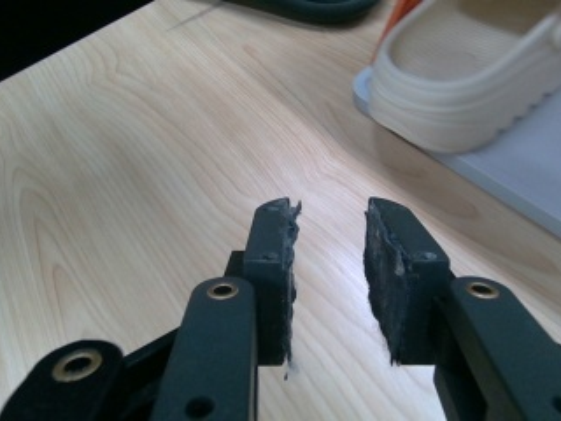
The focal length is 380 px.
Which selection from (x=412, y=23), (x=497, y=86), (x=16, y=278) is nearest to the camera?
(x=497, y=86)

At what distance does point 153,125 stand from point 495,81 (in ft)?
0.83

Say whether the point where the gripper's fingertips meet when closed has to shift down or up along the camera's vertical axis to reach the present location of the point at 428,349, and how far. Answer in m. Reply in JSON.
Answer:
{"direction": "down", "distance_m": 0.023}

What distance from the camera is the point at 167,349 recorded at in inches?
2.72

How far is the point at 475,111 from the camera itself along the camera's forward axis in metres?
0.20

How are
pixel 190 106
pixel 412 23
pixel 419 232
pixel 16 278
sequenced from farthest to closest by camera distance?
pixel 190 106 → pixel 16 278 → pixel 412 23 → pixel 419 232

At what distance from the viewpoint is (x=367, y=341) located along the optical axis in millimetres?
195

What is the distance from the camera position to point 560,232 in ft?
0.66

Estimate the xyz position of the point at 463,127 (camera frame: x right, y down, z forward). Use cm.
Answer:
(10.3, -4.7, 21.0)

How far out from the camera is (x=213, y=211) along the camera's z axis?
0.26m

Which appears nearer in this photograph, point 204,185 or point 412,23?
point 412,23

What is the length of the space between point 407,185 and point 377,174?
21 millimetres

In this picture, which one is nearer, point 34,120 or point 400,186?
point 400,186

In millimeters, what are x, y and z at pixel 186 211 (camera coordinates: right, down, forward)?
(-64, 1, 265)

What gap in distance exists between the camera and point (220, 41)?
0.37 meters

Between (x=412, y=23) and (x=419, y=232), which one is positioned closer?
(x=419, y=232)

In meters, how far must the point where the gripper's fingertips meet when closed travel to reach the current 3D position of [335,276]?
0.11

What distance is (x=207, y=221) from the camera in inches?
10.12

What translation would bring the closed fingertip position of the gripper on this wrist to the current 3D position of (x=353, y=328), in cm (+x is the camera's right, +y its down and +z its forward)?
(2.4, 5.6, 8.8)

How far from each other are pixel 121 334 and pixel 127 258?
5.0 centimetres

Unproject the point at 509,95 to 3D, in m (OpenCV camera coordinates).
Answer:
(0.127, -0.064, 0.204)

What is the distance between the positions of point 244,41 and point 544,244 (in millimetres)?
300

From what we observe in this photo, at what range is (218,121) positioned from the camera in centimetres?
30.9

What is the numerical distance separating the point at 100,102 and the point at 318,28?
21.1 cm

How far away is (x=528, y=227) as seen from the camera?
0.692 feet

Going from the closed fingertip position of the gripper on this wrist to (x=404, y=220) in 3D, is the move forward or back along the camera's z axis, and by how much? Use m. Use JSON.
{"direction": "back", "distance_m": 0.020}

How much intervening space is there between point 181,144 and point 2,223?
5.66 inches
